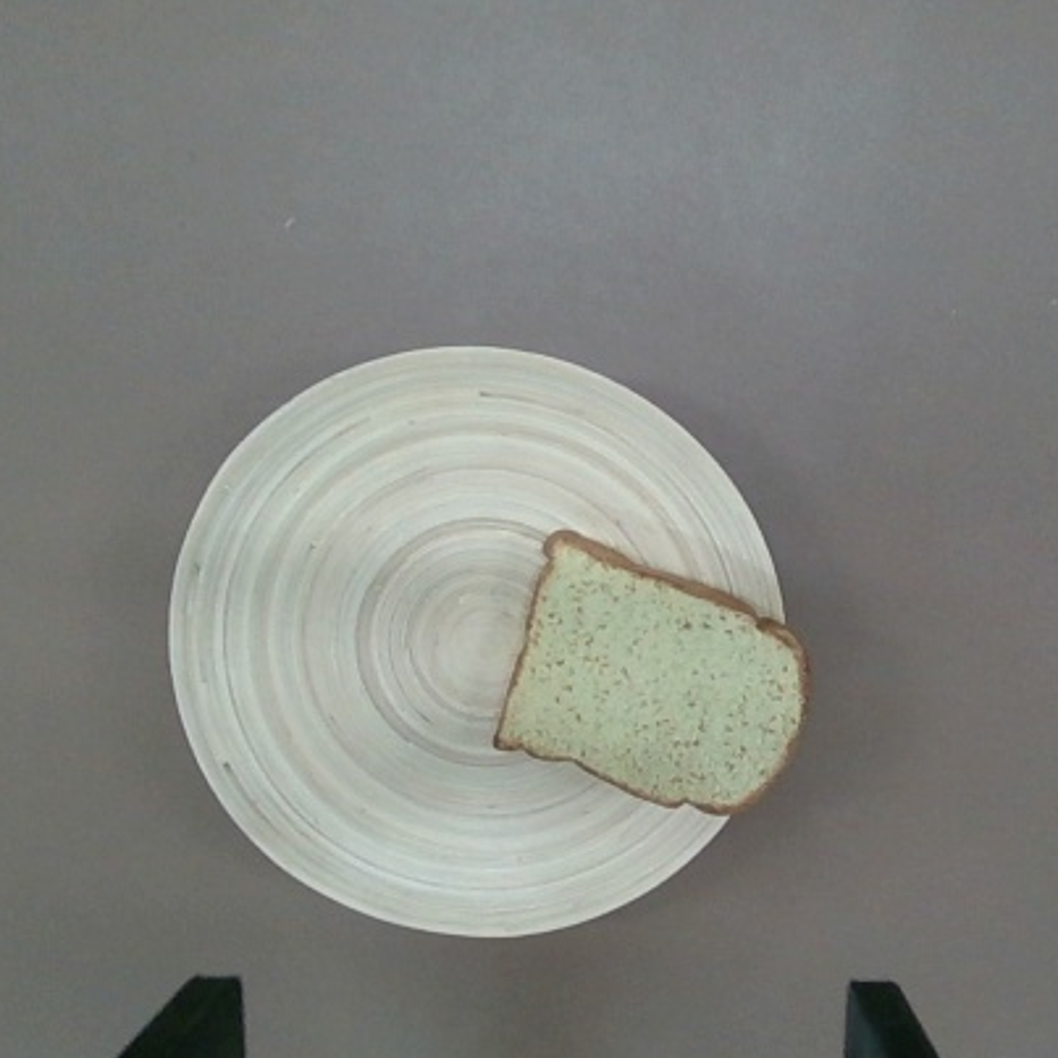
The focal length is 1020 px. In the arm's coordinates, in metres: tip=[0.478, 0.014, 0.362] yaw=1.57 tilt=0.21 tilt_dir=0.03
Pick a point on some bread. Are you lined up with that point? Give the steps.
Bread: at (655, 683)
Where the gripper would land: (586, 535)
Gap right in the picture ≈ 0.031 m
Gap up in the picture ≈ -0.069 m
Picture right, in the arm's axes = (cos(yaw), sin(yaw)) = (cos(1.57), sin(1.57)) = (0.001, 1.000)
Picture up, in the arm's axes = (-sin(yaw), cos(yaw)) = (-1.000, 0.001)
Move = gap right × picture right + gap up × picture up = 0.031 × (0.001, 1.000) + (-0.069) × (-1.000, 0.001) = (0.069, 0.031) m
Target = tip + move = (0.478, 0.014) + (0.069, 0.031) = (0.547, 0.045) m
Length of the move = √(0.069² + 0.031²) = 0.076 m
Lined up (within 0.02 m)? 0.076 ≥ 0.02, so no
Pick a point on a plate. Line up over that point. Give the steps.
Plate: at (358, 565)
Where the gripper would land: (586, 535)
Gap right in the picture ≈ -0.114 m
Gap up in the picture ≈ -0.015 m
Picture right, in the arm's axes = (cos(yaw), sin(yaw)) = (cos(1.57), sin(1.57)) = (0.001, 1.000)
Picture up, in the arm's axes = (-sin(yaw), cos(yaw)) = (-1.000, 0.001)
Move = gap right × picture right + gap up × picture up = -0.114 × (0.001, 1.000) + (-0.015) × (-1.000, 0.001) = (0.015, -0.114) m
Target = tip + move = (0.478, 0.014) + (0.015, -0.114) = (0.493, -0.100) m
Length of the move = √(0.015² + (-0.114)²) = 0.115 m
Lined up already (within 0.02 m)? 0.115 ≥ 0.02, so no
